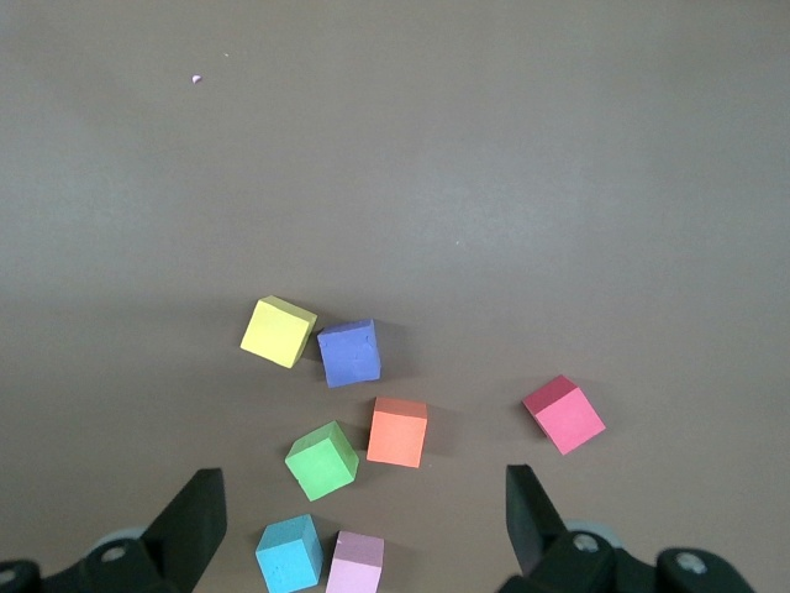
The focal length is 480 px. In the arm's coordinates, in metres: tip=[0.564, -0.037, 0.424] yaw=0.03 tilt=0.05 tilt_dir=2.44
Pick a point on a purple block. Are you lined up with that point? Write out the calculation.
Purple block: pixel (349, 349)
Where the gripper would land: (398, 318)
Error right in the image ≈ -0.054 m
Error up in the image ≈ -0.027 m
Image right, in the arm's axes = (cos(yaw), sin(yaw)) = (cos(0.03), sin(0.03)) = (1.000, 0.030)
Image up, in the arm's axes = (-sin(yaw), cos(yaw)) = (-0.030, 1.000)
Move = error right × image right + error up × image up = -0.054 × (1.000, 0.030) + (-0.027) × (-0.030, 1.000) = (-0.053, -0.029) m
Target = tip + move = (0.564, -0.037) + (-0.053, -0.029) = (0.511, -0.066) m
Length of the move = √((-0.053)² + (-0.029)²) = 0.060 m
Lined up (within 0.02 m)? 0.060 ≥ 0.02, so no
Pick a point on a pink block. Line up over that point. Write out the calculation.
Pink block: pixel (561, 408)
Where the gripper would land: (398, 318)
Error right in the image ≈ 0.183 m
Error up in the image ≈ -0.099 m
Image right, in the arm's axes = (cos(yaw), sin(yaw)) = (cos(0.03), sin(0.03)) = (1.000, 0.030)
Image up, in the arm's axes = (-sin(yaw), cos(yaw)) = (-0.030, 1.000)
Move = error right × image right + error up × image up = 0.183 × (1.000, 0.030) + (-0.099) × (-0.030, 1.000) = (0.186, -0.094) m
Target = tip + move = (0.564, -0.037) + (0.186, -0.094) = (0.750, -0.131) m
Length of the move = √(0.186² + (-0.094)²) = 0.208 m
Lined up before the move (within 0.02 m)? 0.208 ≥ 0.02, so no
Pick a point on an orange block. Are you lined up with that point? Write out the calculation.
Orange block: pixel (399, 426)
Where the gripper would land: (398, 318)
Error right in the image ≈ -0.001 m
Error up in the image ≈ -0.118 m
Image right, in the arm's axes = (cos(yaw), sin(yaw)) = (cos(0.03), sin(0.03)) = (1.000, 0.030)
Image up, in the arm's axes = (-sin(yaw), cos(yaw)) = (-0.030, 1.000)
Move = error right × image right + error up × image up = -0.001 × (1.000, 0.030) + (-0.118) × (-0.030, 1.000) = (0.003, -0.118) m
Target = tip + move = (0.564, -0.037) + (0.003, -0.118) = (0.567, -0.155) m
Length of the move = √(0.003² + (-0.118)²) = 0.118 m
Lined up (within 0.02 m)? 0.118 ≥ 0.02, so no
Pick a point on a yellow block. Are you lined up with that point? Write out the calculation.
Yellow block: pixel (280, 326)
Where the gripper would land: (398, 318)
Error right in the image ≈ -0.130 m
Error up in the image ≈ -0.001 m
Image right, in the arm's axes = (cos(yaw), sin(yaw)) = (cos(0.03), sin(0.03)) = (1.000, 0.030)
Image up, in the arm's axes = (-sin(yaw), cos(yaw)) = (-0.030, 1.000)
Move = error right × image right + error up × image up = -0.130 × (1.000, 0.030) + (-0.001) × (-0.030, 1.000) = (-0.130, -0.005) m
Target = tip + move = (0.564, -0.037) + (-0.130, -0.005) = (0.434, -0.042) m
Length of the move = √((-0.130)² + (-0.005)²) = 0.130 m
Lined up (within 0.02 m)? 0.130 ≥ 0.02, so no
